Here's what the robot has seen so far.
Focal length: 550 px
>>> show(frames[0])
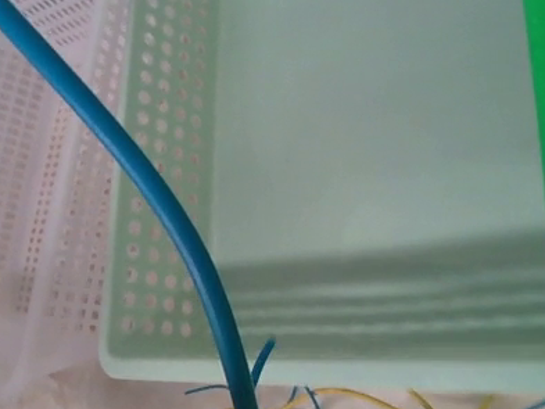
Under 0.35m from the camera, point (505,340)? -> yes
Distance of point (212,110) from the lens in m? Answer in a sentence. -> The photo places point (212,110) at a depth of 0.409m.
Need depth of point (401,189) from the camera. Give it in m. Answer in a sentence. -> The camera is separated from point (401,189) by 0.304m.
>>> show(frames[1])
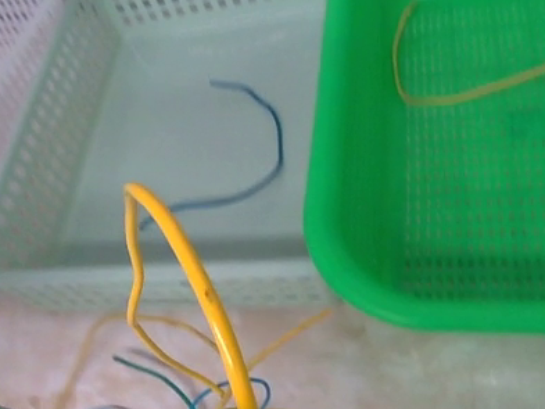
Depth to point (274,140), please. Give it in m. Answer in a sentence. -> By my estimate, point (274,140) is 0.450m from the camera.
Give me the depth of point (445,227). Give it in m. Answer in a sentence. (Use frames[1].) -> By my estimate, point (445,227) is 0.370m from the camera.
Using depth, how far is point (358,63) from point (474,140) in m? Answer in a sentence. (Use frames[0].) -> From point (358,63) to point (474,140) it is 0.094m.
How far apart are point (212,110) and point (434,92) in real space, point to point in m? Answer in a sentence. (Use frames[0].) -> The Euclidean distance from point (212,110) to point (434,92) measures 0.169m.
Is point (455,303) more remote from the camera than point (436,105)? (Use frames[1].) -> no
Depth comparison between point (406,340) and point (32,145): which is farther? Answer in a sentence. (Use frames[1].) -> Ranking point (406,340) and point (32,145) by depth, the farther comes out as point (32,145).
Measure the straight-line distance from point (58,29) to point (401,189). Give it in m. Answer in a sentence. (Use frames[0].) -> Going straight from point (58,29) to point (401,189) covers 0.392m.
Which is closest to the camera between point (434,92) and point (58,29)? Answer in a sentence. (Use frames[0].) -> Between point (434,92) and point (58,29), the one closer to the camera is point (434,92).
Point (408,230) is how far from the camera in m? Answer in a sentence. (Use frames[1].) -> Point (408,230) is at a depth of 0.375m.
